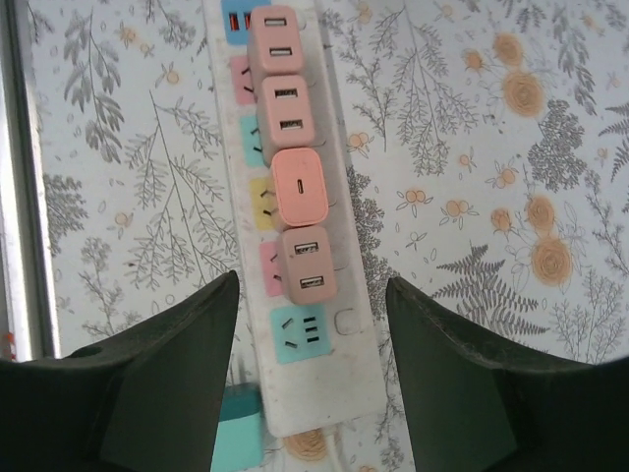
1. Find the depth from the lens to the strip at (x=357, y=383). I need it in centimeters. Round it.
Estimated at 25 centimeters.
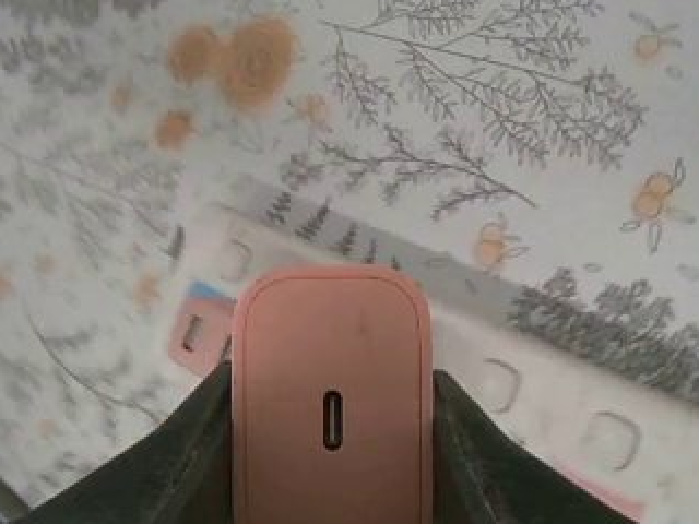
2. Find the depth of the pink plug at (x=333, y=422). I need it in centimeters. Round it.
Estimated at 12 centimeters.
